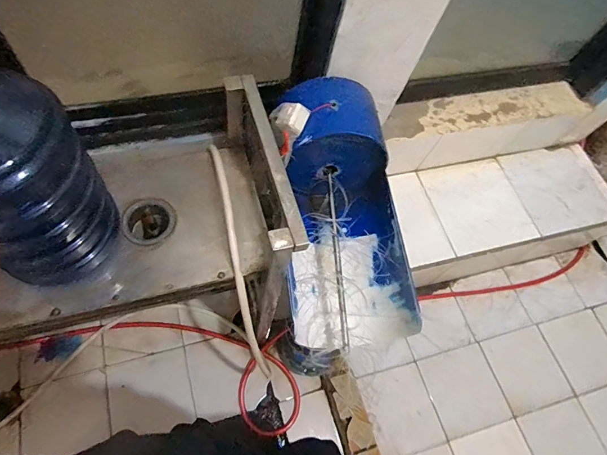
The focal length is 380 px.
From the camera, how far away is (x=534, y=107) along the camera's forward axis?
60.54 inches

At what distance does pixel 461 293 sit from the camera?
170.0 cm

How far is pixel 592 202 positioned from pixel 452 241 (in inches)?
26.21

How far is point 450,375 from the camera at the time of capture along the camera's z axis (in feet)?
5.08

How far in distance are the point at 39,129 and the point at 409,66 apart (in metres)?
0.91

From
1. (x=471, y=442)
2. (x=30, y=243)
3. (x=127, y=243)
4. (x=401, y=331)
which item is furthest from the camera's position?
(x=471, y=442)

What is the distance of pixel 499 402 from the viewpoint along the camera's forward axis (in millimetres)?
1534

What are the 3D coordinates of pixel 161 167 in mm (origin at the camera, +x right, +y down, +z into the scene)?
(-381, -161, 982)

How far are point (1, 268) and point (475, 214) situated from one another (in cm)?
155.1

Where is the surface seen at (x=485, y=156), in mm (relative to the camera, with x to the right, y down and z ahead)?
(774, -308, 1709)

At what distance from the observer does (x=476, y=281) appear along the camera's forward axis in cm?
175.3

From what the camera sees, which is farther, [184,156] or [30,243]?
[184,156]

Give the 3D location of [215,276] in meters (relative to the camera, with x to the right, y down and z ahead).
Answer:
(-0.201, 0.110, 0.835)

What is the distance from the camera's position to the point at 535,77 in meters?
1.64

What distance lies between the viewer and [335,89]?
95.2 cm

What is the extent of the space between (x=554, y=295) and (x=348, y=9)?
1.60 m

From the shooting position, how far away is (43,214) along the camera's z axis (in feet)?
1.90

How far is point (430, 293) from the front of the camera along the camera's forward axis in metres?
1.68

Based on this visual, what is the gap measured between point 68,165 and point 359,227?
0.70 metres

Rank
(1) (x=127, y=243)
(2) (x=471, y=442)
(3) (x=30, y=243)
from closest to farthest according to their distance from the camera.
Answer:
(3) (x=30, y=243), (1) (x=127, y=243), (2) (x=471, y=442)

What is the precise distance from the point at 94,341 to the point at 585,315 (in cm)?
206.0

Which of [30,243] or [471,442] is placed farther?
[471,442]

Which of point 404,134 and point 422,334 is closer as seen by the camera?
point 404,134
